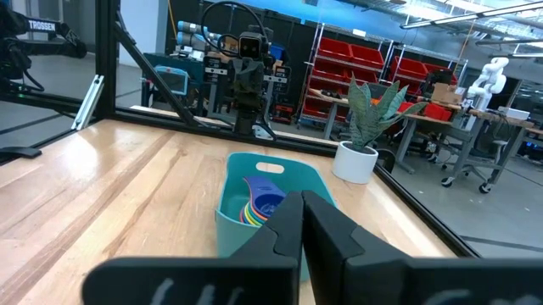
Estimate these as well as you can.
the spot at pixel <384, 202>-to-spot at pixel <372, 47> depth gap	4.0 metres
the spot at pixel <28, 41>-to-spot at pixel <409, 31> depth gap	4.2 metres
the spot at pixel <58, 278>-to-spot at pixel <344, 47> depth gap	4.0 metres
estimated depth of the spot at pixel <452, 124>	3.4 metres
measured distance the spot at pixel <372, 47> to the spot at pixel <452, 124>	2.0 metres
